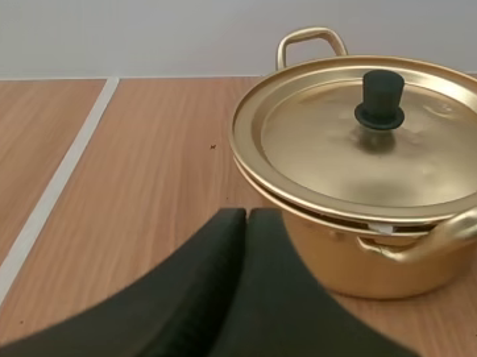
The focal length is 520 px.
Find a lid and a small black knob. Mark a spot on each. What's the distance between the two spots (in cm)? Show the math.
Lid: at (397, 141), depth ≈ 27.0 cm
Small black knob: at (380, 113), depth ≈ 27.7 cm
Difference across the image ≈ 1.7 cm
Depth difference = 27.7 − 27.0 = 0.7 cm
Straight-line distance = √(difference across the image² + depth difference²) = √(1.7² + 0.7²) = 1.8 cm
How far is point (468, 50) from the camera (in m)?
0.495
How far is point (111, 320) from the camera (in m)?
0.068
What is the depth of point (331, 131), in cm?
28.1
